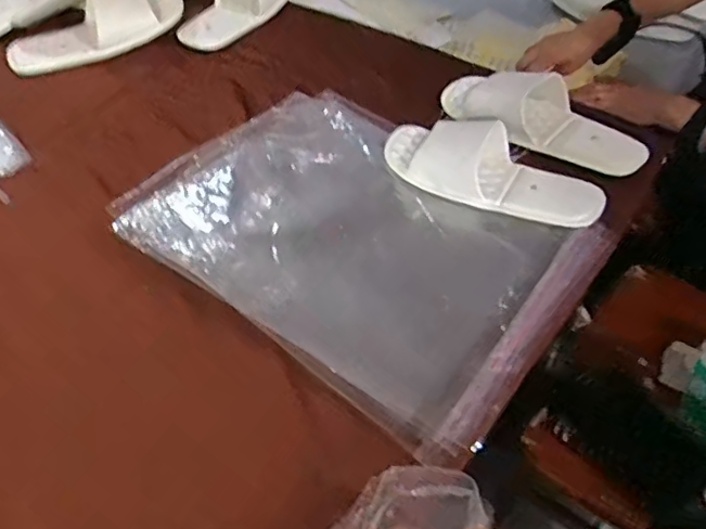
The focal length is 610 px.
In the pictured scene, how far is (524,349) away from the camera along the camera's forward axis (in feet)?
1.679

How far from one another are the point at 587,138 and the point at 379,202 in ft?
0.828

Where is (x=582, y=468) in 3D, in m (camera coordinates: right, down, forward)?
(0.303, 0.270, 0.808)

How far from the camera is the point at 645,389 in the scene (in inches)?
34.77

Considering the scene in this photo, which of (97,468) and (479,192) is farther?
(479,192)

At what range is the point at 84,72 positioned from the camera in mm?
830

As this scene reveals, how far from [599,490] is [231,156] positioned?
24.46 inches

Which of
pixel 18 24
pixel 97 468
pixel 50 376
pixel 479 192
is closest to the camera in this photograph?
pixel 97 468

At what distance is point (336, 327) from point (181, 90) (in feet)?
1.458

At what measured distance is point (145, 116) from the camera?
2.515 ft

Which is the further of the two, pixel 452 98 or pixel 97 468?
pixel 452 98

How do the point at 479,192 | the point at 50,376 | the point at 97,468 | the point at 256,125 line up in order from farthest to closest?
the point at 256,125, the point at 479,192, the point at 50,376, the point at 97,468

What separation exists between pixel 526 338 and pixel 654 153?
32.0 centimetres

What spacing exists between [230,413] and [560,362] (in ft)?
1.922

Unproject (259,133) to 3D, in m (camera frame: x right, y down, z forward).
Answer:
(-0.106, -0.149, 0.696)

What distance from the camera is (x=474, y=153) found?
2.077 ft

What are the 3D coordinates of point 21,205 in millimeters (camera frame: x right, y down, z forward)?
(-361, -64, 660)

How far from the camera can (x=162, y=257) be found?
1.836 ft

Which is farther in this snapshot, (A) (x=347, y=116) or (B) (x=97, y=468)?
(A) (x=347, y=116)

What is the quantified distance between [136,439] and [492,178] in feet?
1.361

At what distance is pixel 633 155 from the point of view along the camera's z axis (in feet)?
2.178

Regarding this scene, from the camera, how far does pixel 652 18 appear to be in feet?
3.233

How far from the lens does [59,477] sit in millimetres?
482
